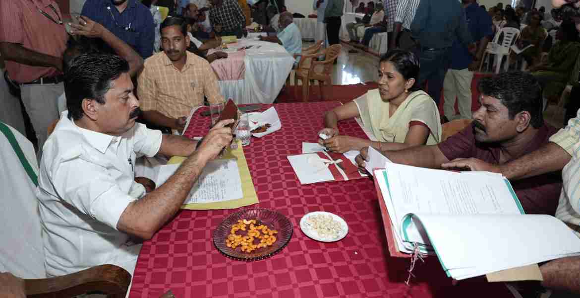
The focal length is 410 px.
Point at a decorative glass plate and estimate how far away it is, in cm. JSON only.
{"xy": [265, 219], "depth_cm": 109.5}
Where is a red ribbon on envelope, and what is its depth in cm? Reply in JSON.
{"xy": [343, 165], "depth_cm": 136.7}
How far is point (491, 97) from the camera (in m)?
1.274
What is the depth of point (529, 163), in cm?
118.4
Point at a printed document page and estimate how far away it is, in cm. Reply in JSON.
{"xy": [210, 182], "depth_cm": 126.9}
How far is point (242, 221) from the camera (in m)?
1.072
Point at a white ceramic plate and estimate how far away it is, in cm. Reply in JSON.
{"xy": [316, 233], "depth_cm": 103.4}
